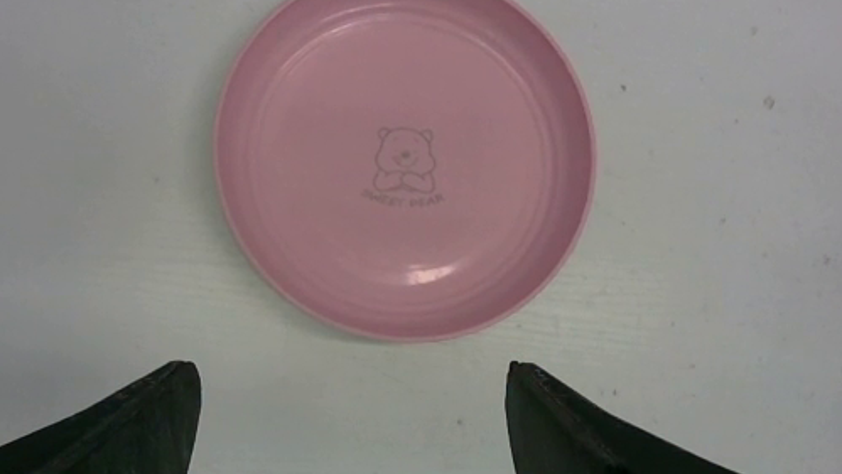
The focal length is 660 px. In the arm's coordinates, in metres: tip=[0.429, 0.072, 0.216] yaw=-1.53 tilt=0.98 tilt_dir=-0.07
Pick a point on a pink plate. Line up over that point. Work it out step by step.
Pink plate: at (407, 150)
Spot straight below the gripper: (308, 370)
Offset right in the picture ≈ 0.053 m
Offset up in the picture ≈ 0.120 m
Picture right, in the arm's axes = (cos(yaw), sin(yaw)) = (cos(-1.53), sin(-1.53)) = (0.041, -0.999)
Picture up, in the arm's axes = (-sin(yaw), cos(yaw)) = (0.999, 0.041)
Move = offset right · picture right + offset up · picture up = 0.053 · (0.041, -0.999) + 0.120 · (0.999, 0.041) = (0.122, -0.048) m
New position = tip + move = (0.429, 0.072) + (0.122, -0.048) = (0.551, 0.024) m
Length of the move = √(0.122² + (-0.048)²) = 0.131 m
Lined up to begin with (within 0.02 m)? 0.131 ≥ 0.02, so no
